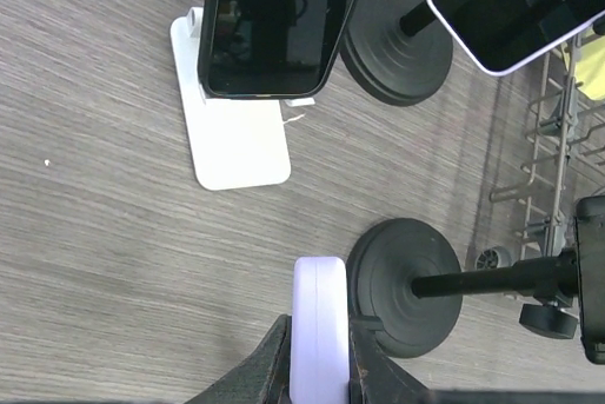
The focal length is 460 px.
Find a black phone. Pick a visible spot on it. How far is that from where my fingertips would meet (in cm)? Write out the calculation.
Where the fingertips would meet: pixel (317, 327), depth ≈ 14.9 cm
Black phone: pixel (271, 38), depth ≈ 23.2 cm
Forward = object depth − fingertip depth = 23.2 − 14.9 = 8.3 cm
Right of the fingertips ≈ -2.5 cm
Down from the fingertips ≈ -13.6 cm
Straight-line distance = √(forward² + right² + down²) = √(8.3² + (-2.5)² + (-13.6)²) = 16.1 cm
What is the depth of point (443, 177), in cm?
40.3
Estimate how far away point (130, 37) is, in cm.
27.9
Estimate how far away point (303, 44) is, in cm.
24.2
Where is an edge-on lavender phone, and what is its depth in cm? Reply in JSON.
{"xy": [506, 26], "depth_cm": 26.3}
